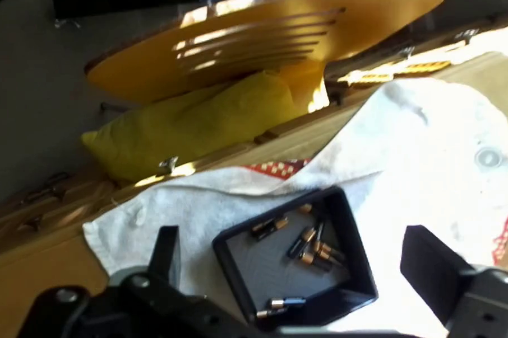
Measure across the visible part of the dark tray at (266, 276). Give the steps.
Real size: about 16.9 cm
Edge pixels: (233, 295), (360, 239)
Size in the image = sqrt((360 - 233)^2 + (295 - 239)^2) = 139 px
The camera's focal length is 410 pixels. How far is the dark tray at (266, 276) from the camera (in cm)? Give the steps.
Distance from the camera = focal length * real size / size in the image = 410 * 16.9 / 139 = 49.8 cm
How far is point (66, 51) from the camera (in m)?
1.15
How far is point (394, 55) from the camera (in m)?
0.85
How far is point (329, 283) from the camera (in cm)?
56.0
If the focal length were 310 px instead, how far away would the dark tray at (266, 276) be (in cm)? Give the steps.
Distance from the camera = focal length * real size / size in the image = 310 * 16.9 / 139 = 37.7 cm
